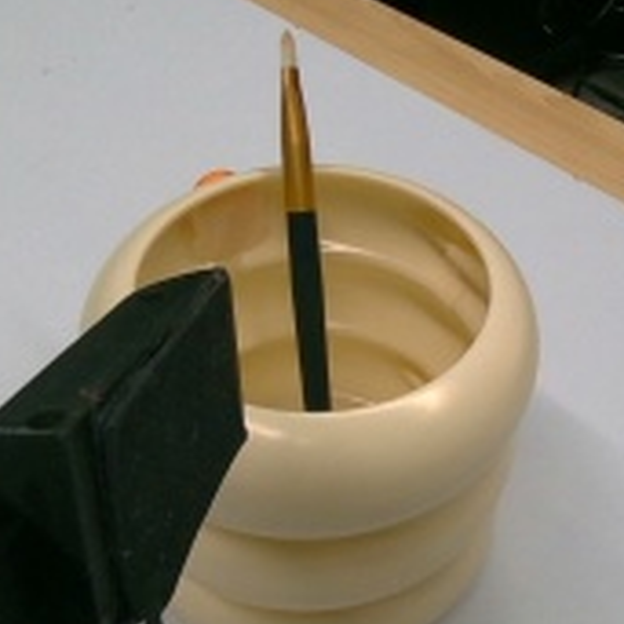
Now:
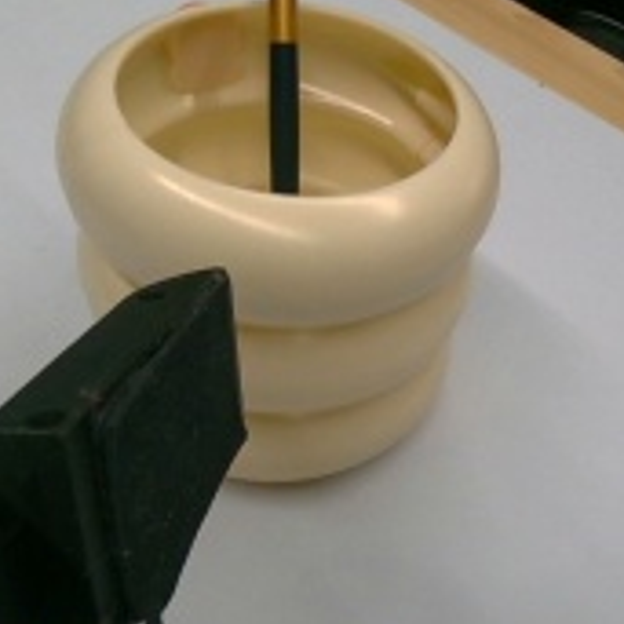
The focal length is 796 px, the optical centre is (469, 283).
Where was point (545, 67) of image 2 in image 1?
[578, 152]
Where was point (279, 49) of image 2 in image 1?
[297, 217]
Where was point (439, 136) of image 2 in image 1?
[472, 290]
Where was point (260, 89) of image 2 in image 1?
[282, 251]
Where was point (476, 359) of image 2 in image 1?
[524, 499]
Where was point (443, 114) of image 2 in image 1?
[474, 271]
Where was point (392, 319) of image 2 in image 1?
[431, 509]
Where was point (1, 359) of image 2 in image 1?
hidden
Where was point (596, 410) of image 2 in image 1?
out of view
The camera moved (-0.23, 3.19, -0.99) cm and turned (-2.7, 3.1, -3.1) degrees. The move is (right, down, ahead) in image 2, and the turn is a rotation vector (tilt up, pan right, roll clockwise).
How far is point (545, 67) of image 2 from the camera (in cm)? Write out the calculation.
Same point in image 1: (578, 152)
Lens distortion: small
Corrected for the turn = (578, 152) rotated by (2.7, -3.1, 3.1) degrees = (543, 119)
Shift in y = 119 - 67 = 52 px
Pixels from centre = 119 - 283 = -164 px
Depth = (focal length * move down - pixels from centre * move ahead) / shift = (796 * 3.19 - (-164) * (-0.99)) / 52 = (2539.24 - 162.36) / 52 = 2376.88 / 52 = 45.7 cm
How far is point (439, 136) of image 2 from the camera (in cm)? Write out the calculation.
Same point in image 1: (472, 290)
Lens distortion: small
Corrected for the turn = (472, 290) rotated by (2.7, -3.1, 3.1) degrees = (430, 251)
Shift in y = 251 - 136 = 115 px
Pixels from centre = 251 - 283 = -32 px
Depth = (focal length * move down - pixels from centre * move ahead) / shift = (796 * 3.19 - (-32) * (-0.99)) / 115 = (2539.24 - 31.68) / 115 = 2507.56 / 115 = 21.8 cm
